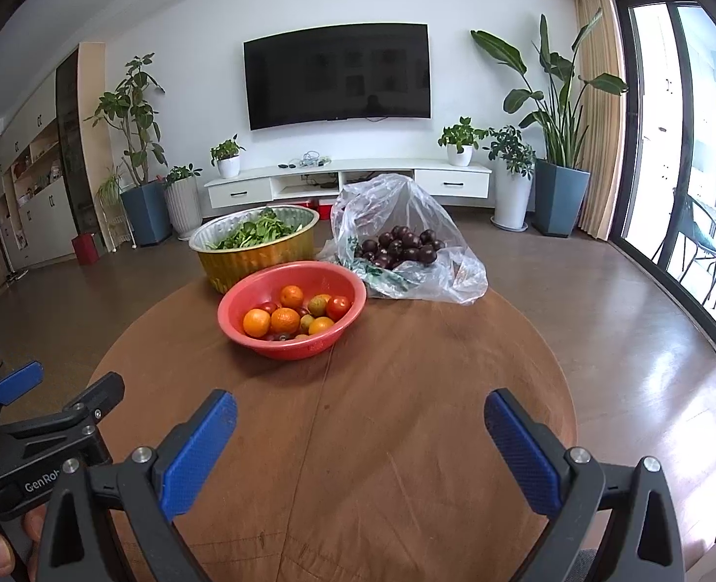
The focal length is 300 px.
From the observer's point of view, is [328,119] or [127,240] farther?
[127,240]

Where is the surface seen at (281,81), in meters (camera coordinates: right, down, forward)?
(-0.557, -1.536, 1.761)

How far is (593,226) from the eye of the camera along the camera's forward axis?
1848 mm

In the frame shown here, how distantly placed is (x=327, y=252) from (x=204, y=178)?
7.185ft

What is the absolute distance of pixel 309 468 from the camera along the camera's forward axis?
0.778 ft

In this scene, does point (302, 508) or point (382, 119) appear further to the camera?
point (382, 119)

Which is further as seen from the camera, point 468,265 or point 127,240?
point 127,240

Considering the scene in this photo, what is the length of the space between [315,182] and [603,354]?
7.007ft

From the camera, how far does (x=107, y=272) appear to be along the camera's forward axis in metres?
1.83

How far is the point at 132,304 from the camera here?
55.80 inches

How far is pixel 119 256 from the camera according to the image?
2091 mm

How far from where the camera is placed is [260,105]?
1861mm

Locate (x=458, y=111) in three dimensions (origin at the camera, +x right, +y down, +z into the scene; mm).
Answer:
(727, -1321, 1833)

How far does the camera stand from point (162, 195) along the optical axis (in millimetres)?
2054

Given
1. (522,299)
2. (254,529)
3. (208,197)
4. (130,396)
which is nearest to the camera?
(254,529)

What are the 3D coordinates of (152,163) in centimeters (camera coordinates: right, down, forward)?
(-176.5, -112.3, 198.7)

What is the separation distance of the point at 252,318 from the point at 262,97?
2.15 m

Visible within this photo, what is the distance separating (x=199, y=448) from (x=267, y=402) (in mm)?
247

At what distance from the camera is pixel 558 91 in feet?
4.94

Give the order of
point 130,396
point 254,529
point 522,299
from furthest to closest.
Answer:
point 522,299
point 130,396
point 254,529

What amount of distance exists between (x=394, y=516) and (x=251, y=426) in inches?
6.68

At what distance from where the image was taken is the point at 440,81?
5.660 ft

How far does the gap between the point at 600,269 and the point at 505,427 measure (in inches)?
81.73
